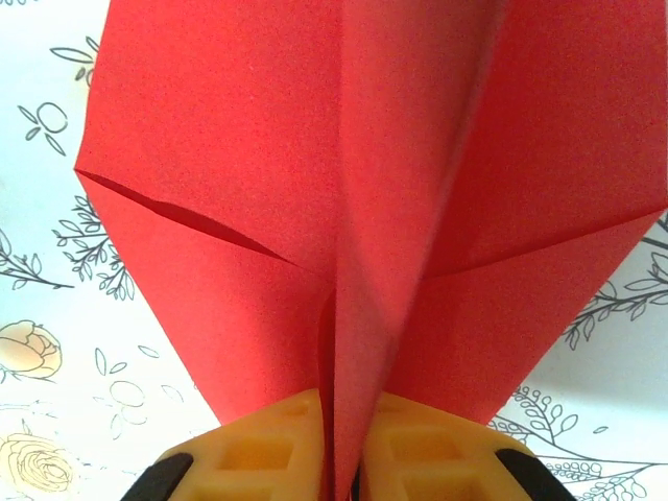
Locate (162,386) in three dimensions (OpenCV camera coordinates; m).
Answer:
(-0.042, 0.033, 0.097)

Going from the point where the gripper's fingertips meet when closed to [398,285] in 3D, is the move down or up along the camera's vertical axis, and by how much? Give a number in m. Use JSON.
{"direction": "up", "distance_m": 0.029}

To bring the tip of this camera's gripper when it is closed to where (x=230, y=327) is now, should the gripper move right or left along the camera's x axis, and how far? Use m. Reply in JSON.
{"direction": "left", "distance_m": 0.024}

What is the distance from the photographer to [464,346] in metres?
0.08

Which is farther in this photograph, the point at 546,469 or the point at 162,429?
the point at 162,429

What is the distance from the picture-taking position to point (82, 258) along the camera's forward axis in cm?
8.7

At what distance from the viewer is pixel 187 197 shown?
78mm

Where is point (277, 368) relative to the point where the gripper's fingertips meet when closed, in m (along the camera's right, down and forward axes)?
(-0.014, -0.010, -0.005)

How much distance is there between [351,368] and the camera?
0.258ft

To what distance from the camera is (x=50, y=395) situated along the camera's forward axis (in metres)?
0.10

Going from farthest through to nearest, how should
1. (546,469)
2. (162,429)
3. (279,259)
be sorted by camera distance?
1. (162,429)
2. (279,259)
3. (546,469)

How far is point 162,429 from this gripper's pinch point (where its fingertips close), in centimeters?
4.7

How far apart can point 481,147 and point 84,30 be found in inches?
2.85

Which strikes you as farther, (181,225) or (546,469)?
(181,225)

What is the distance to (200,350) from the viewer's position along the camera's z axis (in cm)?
9.0

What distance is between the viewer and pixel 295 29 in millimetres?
66

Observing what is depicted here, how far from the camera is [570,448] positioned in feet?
0.29

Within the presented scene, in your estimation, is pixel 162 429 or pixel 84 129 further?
pixel 162 429

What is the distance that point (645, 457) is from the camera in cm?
8.9

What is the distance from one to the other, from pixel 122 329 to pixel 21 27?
6.2 centimetres

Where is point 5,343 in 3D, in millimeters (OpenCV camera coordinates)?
(-80, 23, 98)

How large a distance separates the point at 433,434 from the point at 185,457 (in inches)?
1.60

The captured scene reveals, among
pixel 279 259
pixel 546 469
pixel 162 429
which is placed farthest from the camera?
pixel 162 429

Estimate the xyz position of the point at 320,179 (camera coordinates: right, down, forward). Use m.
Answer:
(-0.003, -0.013, 0.074)

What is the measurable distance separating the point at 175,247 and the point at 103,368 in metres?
0.04

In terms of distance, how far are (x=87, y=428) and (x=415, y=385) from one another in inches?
3.38

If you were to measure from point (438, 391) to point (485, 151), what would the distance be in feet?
0.16
